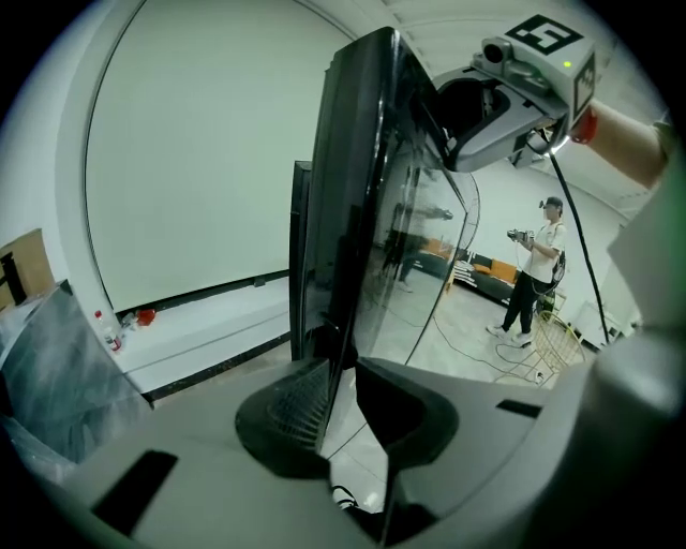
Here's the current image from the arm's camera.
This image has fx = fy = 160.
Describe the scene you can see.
A tall, glossy black panel stands between your gripper's jaws, and another gripper with black-and-white square markers is at its top edge. Behind it is a bright room with pale walls, a large light-coloured panel or screen on the left, and a seating area with orange cushions on the right. A person in a light top stands near the seating, holding a device.

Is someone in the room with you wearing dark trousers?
Yes, a person standing on the right is wearing dark trousers.

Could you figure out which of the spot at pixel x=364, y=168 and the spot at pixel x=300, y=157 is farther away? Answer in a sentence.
Looking at the spot at pixel x=364, y=168 and the spot at pixel x=300, y=157, the one further back is the spot at pixel x=300, y=157.

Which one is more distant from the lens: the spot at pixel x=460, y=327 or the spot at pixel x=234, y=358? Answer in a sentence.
Seen from the camera, of the spot at pixel x=460, y=327 and the spot at pixel x=234, y=358 the further one is the spot at pixel x=460, y=327.

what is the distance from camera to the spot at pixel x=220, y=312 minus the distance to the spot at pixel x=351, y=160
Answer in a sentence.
How much farther the spot at pixel x=220, y=312 is than the spot at pixel x=351, y=160 from the camera: 72.6 cm.

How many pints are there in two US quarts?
Four pints

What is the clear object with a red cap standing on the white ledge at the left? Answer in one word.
Bottle

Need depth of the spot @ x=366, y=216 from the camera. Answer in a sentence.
Looking through the camera, the spot @ x=366, y=216 is about 7.9 cm away.

